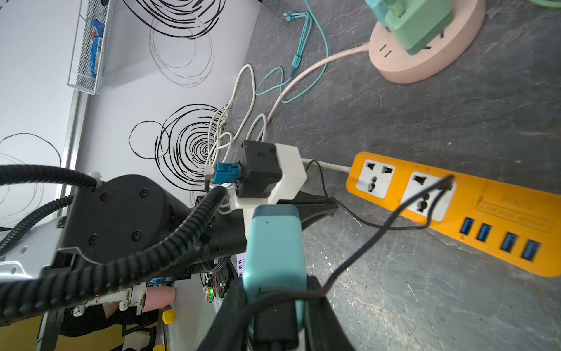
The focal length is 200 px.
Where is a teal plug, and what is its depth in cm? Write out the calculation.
Pixel: (427, 16)
Endpoints: (388, 27), (445, 27)
Apparent span = 445 − 388 = 57 px
Physical span ≈ 5.4 cm
Distance = focal length × physical span / apparent span = 200 × 5.4 / 57 = 18.9 cm
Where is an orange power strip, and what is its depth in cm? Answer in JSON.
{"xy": [505, 218], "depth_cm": 13.8}
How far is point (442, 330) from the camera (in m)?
0.173
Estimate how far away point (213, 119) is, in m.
0.738
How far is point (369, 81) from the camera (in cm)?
27.6
